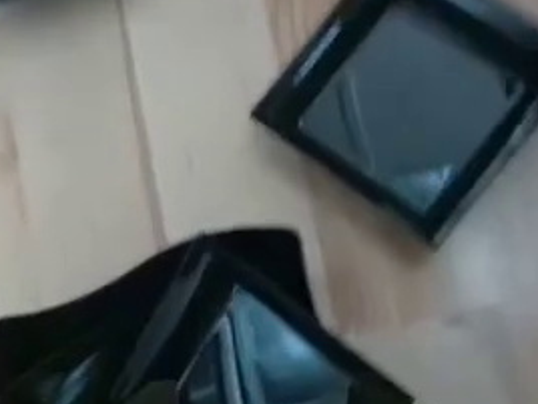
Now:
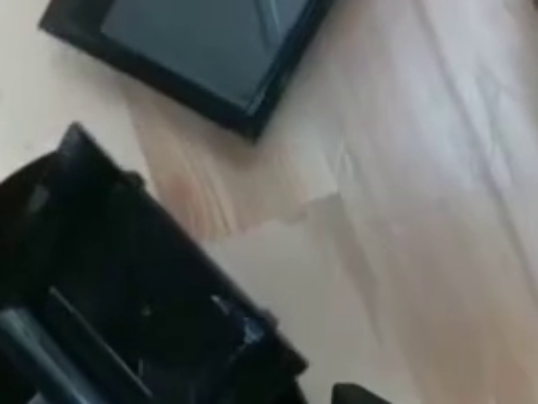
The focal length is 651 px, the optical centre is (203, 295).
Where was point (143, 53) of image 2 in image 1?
[338, 152]
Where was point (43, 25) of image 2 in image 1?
[251, 114]
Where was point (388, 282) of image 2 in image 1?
out of view
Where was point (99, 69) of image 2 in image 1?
[288, 159]
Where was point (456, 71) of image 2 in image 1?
out of view
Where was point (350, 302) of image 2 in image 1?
out of view
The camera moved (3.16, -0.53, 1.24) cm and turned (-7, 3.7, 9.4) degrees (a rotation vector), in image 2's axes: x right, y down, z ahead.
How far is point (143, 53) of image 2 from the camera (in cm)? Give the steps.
Match in image 1: (338, 152)
Lens distortion: small
With the camera's turn undone = (338, 152) rotated by (7, -3.7, -9.4) degrees = (267, 51)
Disparity in x = 267 - 143 = 124 px
Pixels from centre = 267 - 203 = 64 px
Depth = (focal length * move right - pixels from centre * move ahead) / disparity = (651 * 3.16 - 64 * 1.24) / 124 = (2057.16 - 79.36) / 124 = 1977.8 / 124 = 15.9 cm
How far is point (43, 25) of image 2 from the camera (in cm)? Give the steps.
Match in image 1: (251, 114)
Lens distortion: small
With the camera's turn undone = (251, 114) rotated by (7, -3.7, -9.4) degrees = (172, 23)
Disparity in x = 172 - 43 = 129 px
Pixels from centre = 172 - 203 = -31 px
Depth = (focal length * move right - pixels from centre * move ahead) / disparity = (651 * 3.16 - (-31) * 1.24) / 129 = (2057.16 - (-38.44)) / 129 = 2095.6 / 129 = 16.2 cm
